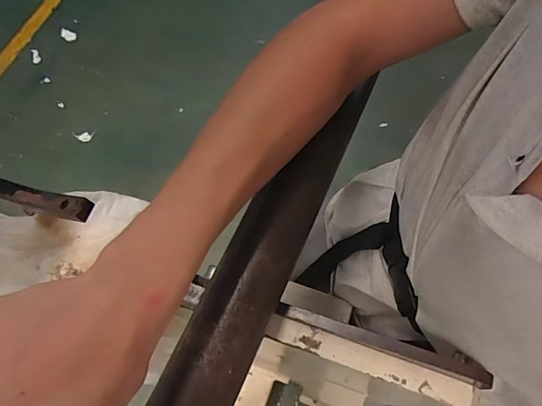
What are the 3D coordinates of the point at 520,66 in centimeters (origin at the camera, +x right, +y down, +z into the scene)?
(14.3, -7.8, 22.9)

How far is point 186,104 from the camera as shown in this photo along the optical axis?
1.95m

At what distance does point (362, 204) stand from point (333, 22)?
0.27 meters

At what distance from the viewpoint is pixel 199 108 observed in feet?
6.22

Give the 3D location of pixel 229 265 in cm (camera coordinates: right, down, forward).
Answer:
(-3.1, 4.7, 29.9)

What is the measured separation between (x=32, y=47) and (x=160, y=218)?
211.0cm

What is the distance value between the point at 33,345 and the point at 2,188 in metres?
0.19

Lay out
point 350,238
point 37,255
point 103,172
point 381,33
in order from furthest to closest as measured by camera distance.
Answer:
point 103,172
point 350,238
point 37,255
point 381,33

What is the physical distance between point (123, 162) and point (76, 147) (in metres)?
0.19

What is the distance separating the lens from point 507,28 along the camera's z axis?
0.837 feet

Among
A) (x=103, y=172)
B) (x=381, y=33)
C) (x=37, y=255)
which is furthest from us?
(x=103, y=172)

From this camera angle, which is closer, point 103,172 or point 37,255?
point 37,255

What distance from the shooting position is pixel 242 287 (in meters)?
0.29

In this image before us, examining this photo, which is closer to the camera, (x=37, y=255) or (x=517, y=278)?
(x=517, y=278)

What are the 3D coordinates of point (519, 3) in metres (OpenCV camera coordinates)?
(0.150, -0.120, 0.242)

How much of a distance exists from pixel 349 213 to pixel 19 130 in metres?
1.81

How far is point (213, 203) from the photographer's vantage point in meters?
0.24

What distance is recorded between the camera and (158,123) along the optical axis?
1.85 meters

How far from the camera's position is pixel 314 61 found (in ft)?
0.92

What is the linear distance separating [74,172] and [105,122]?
25.7 centimetres

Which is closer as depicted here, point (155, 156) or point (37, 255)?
point (37, 255)

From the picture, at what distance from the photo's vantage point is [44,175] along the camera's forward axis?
1.68 meters

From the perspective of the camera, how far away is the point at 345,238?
0.52 meters
